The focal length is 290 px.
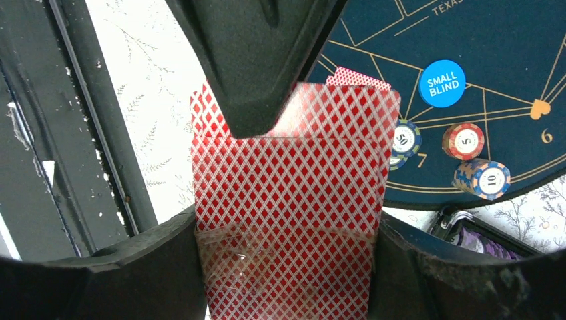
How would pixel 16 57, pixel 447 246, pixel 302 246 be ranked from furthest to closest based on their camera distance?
pixel 16 57 → pixel 302 246 → pixel 447 246

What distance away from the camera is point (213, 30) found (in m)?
0.08

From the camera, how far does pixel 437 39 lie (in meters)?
0.31

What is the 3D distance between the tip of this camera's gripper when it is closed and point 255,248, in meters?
0.05

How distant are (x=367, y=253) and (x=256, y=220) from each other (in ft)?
0.13

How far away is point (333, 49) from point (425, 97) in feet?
0.37

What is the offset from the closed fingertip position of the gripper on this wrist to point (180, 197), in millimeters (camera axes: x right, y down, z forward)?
(-117, 20, 173)

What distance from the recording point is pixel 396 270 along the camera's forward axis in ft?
0.26

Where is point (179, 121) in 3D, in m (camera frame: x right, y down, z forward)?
(-0.114, -0.045, 0.309)

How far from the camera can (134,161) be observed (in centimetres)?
31.4

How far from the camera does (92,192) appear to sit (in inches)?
12.39

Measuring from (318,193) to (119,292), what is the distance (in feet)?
0.20

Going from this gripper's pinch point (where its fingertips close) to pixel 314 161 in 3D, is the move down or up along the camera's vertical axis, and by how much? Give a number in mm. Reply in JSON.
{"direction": "up", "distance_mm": 19}

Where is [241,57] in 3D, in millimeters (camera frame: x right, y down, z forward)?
(-12, -29, 78)

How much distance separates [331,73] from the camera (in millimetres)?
306

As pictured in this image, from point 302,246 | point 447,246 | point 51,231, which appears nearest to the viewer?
point 447,246

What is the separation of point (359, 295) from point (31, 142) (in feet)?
1.19

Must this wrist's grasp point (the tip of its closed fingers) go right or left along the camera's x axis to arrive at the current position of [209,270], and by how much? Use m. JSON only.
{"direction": "left", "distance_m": 0.028}

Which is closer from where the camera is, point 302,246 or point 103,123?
point 302,246

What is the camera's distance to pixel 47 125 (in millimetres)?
301

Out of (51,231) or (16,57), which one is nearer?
(16,57)

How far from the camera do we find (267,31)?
0.240 feet

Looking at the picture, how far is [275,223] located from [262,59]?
0.174 ft

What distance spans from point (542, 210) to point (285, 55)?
0.42 metres

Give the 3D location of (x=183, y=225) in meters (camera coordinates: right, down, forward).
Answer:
(-0.034, 0.021, 0.097)

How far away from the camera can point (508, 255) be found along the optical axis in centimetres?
31.2
